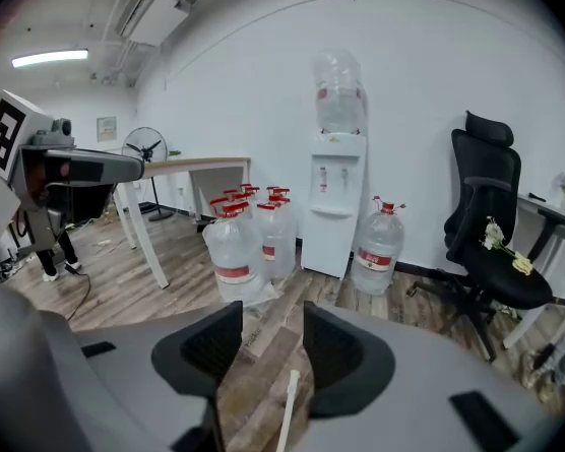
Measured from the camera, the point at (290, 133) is 100.3 cm away.
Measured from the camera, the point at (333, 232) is 83.7 cm away.
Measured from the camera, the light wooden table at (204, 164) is 89.2 cm away.
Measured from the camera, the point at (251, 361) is 47.0 cm away.
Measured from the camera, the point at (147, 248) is 66.9 cm away.
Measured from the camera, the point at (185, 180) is 180.0 cm away.
